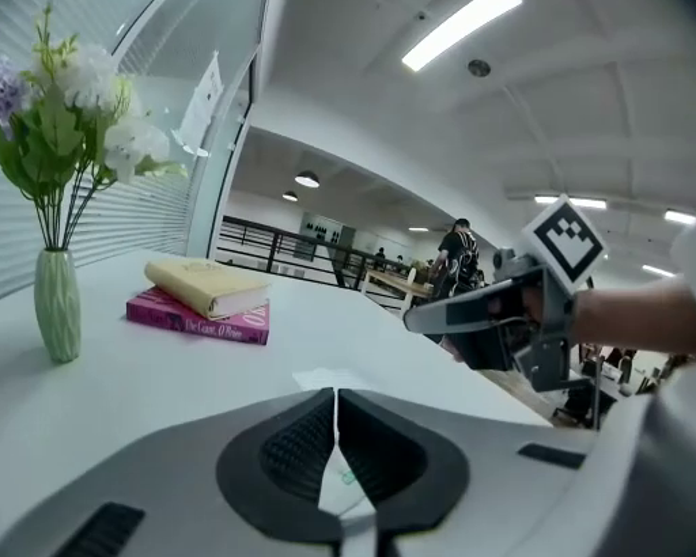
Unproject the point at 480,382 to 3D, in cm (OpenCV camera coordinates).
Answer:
(30.6, 23.3, 39.5)

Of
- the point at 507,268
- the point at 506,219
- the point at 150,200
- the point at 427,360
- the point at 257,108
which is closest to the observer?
the point at 507,268

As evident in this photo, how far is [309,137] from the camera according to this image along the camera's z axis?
2293 millimetres

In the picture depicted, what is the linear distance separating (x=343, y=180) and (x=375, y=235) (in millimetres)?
1411

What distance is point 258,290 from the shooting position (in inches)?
14.62

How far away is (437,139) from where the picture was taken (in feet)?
9.706

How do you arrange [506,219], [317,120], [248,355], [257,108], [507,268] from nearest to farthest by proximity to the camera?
[507,268] < [248,355] < [257,108] < [317,120] < [506,219]

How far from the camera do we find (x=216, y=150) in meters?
1.377

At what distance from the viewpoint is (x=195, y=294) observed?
268mm

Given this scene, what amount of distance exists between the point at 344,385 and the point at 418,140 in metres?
3.660

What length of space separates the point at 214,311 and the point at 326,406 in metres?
0.270

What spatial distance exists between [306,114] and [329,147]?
1.707ft

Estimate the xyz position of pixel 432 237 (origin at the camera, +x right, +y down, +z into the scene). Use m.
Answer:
(2.124, -1.044, 4.936)

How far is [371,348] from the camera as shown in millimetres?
429

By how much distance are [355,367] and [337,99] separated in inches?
126.58

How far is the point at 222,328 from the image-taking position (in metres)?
0.283

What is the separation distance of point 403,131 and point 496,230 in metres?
3.139

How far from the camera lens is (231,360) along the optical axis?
24.7 cm

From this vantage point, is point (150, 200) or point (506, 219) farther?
point (506, 219)

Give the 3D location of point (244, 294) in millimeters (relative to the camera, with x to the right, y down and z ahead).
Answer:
(-180, 26, 328)

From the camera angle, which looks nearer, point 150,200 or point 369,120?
point 150,200

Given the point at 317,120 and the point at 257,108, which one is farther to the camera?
the point at 317,120

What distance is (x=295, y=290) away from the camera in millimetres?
714
